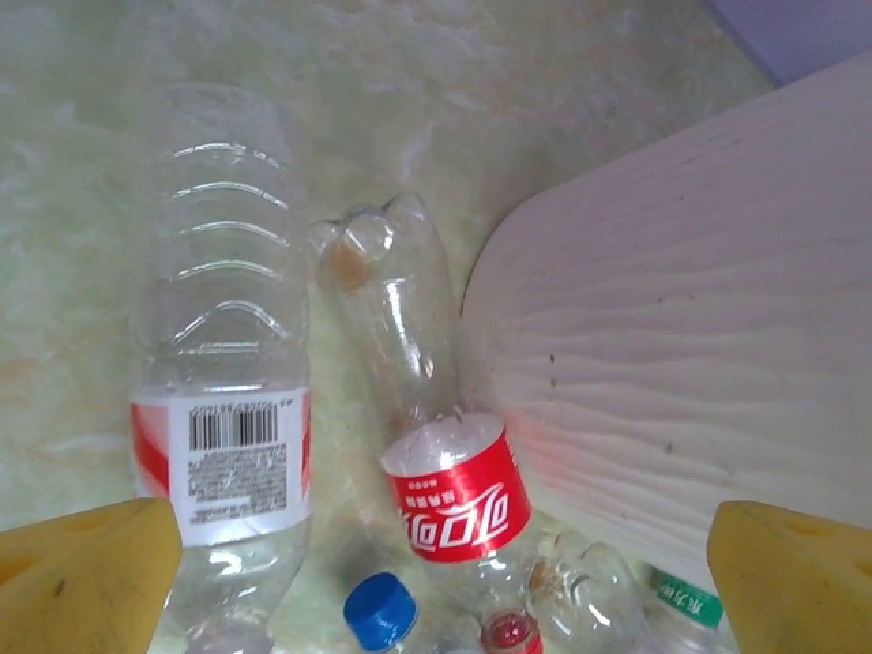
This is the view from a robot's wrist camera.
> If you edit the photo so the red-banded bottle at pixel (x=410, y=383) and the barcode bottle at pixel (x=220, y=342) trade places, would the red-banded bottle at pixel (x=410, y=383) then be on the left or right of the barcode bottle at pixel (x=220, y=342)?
left
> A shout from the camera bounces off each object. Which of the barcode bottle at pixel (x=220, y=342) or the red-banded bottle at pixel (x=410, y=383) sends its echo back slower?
the red-banded bottle
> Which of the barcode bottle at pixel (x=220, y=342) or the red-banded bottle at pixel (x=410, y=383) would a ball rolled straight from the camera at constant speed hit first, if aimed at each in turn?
the barcode bottle
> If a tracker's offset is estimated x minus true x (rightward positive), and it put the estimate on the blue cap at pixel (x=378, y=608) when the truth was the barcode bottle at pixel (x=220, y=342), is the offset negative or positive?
positive
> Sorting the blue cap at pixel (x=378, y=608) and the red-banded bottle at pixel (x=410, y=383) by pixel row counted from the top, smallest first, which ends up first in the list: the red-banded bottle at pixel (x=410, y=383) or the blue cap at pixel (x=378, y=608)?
the red-banded bottle
